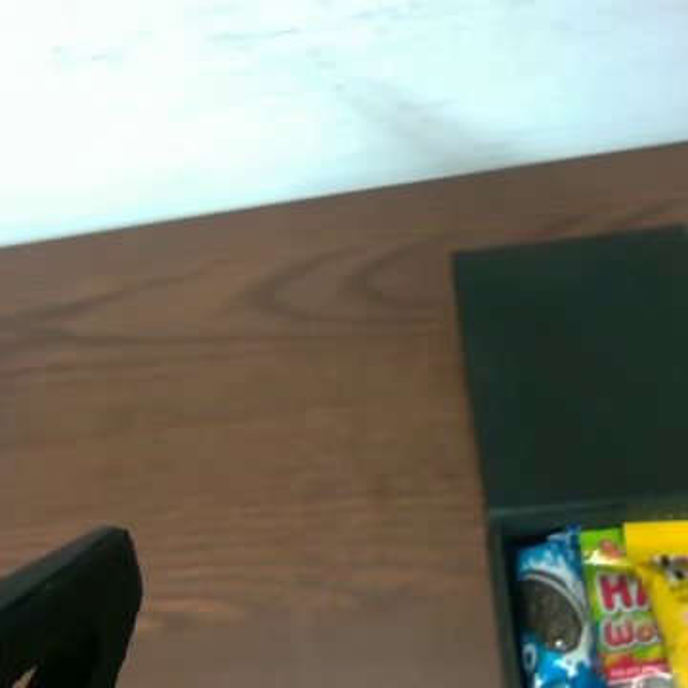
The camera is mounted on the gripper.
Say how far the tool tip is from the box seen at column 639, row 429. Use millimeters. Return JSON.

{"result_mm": 327}

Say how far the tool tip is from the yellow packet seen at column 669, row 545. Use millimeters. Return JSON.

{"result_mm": 327}

